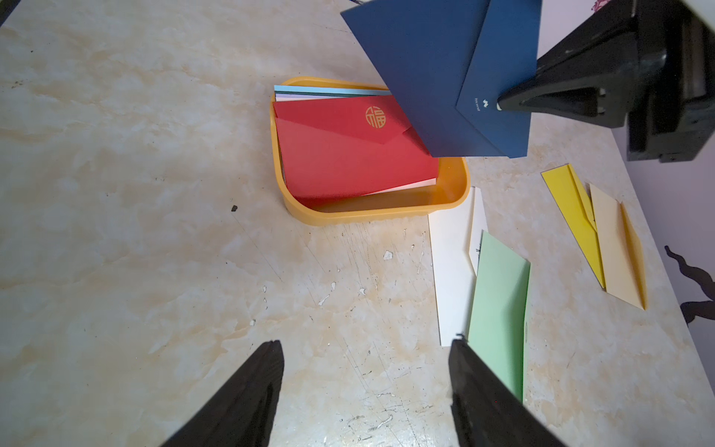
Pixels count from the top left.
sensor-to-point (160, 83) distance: 29.3cm.
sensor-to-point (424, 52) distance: 19.1cm.
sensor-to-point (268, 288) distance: 26.5cm.
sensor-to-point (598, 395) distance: 36.7cm.
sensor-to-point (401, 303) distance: 31.0cm.
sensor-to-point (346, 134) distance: 27.3cm.
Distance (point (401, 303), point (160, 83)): 37.9cm.
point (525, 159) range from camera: 49.5cm.
